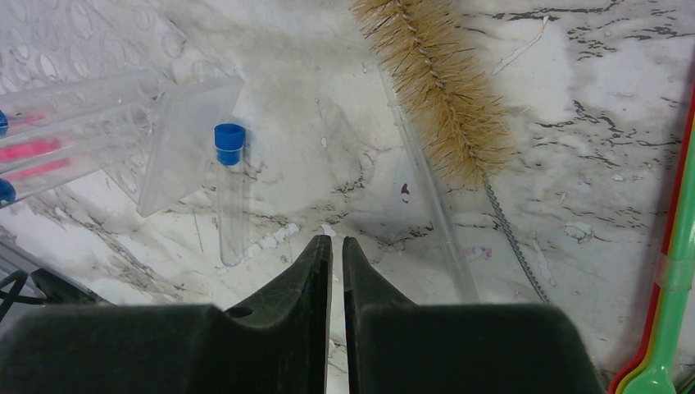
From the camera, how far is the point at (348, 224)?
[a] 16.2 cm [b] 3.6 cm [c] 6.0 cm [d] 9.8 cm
[a] 16.2 cm

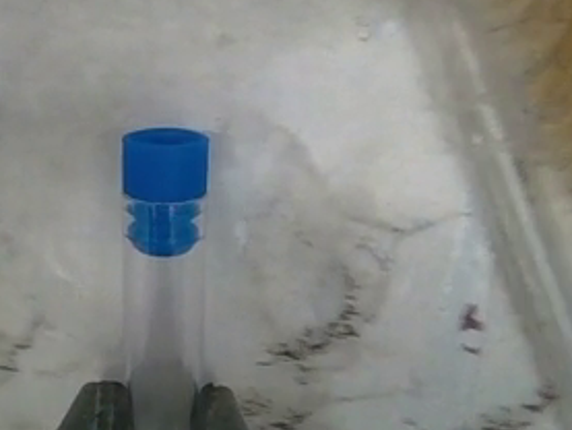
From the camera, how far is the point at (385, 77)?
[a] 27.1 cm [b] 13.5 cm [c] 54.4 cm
[b] 13.5 cm

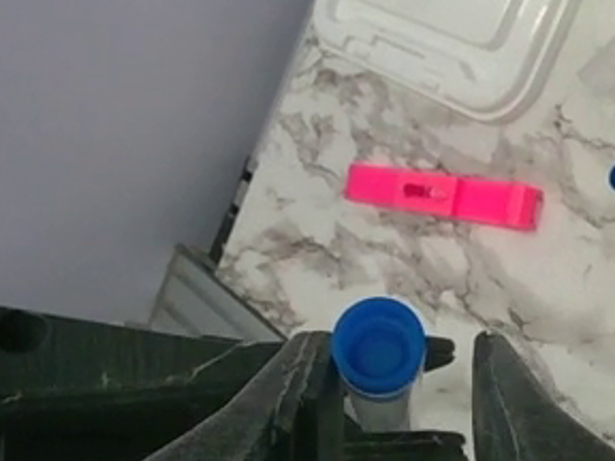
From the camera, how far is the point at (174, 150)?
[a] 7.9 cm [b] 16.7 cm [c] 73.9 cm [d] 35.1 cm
[c] 73.9 cm

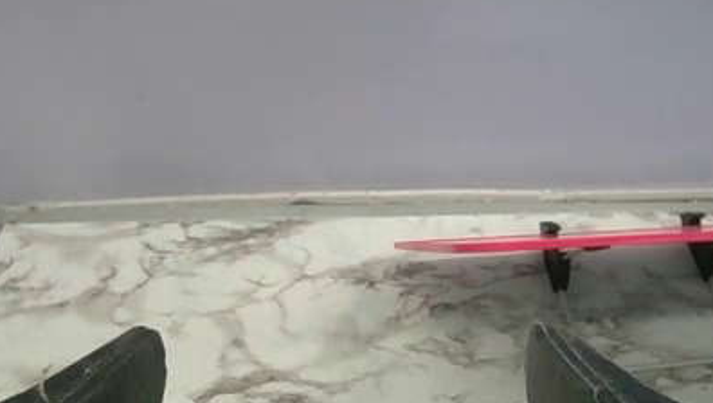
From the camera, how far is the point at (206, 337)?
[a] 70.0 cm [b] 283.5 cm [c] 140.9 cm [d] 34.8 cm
[a] 70.0 cm

